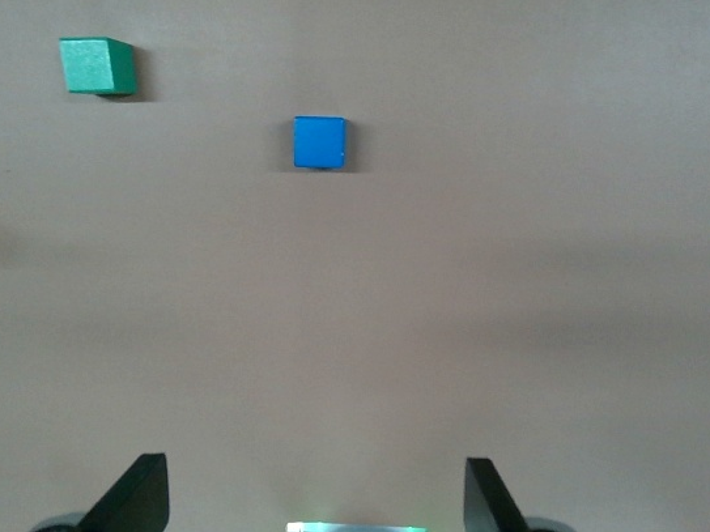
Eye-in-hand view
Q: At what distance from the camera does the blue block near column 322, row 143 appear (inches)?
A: 20.3 inches
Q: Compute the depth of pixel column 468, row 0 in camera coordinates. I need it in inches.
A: 20.4 inches
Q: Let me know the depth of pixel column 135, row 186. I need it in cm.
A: 58.0 centimetres
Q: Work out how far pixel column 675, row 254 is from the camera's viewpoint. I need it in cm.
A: 58.0 centimetres
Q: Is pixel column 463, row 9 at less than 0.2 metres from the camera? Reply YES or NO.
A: NO
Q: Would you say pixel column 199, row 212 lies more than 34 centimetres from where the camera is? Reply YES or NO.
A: YES
